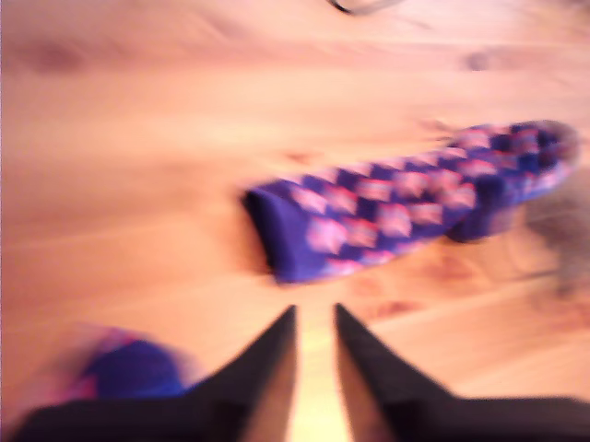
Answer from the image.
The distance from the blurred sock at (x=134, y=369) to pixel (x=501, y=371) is twenty-two centimetres.
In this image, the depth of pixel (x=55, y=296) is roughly twenty-two centimetres.
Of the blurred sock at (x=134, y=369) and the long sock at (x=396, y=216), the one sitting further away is the long sock.
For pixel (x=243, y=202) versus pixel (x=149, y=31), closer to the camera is pixel (x=243, y=202).
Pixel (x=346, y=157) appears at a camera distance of thirty-three centimetres.
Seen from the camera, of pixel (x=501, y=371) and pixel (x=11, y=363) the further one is pixel (x=501, y=371).
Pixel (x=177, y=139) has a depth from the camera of thirty centimetres.
